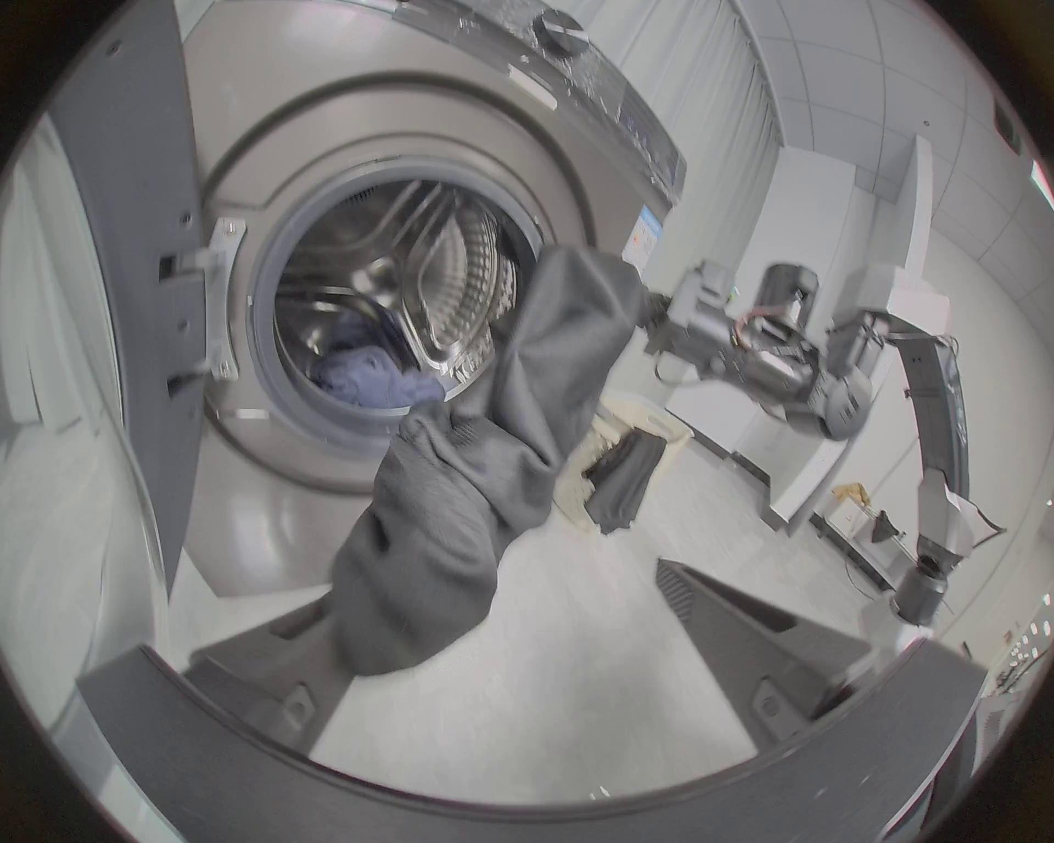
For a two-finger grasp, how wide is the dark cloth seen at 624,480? 14.8 cm
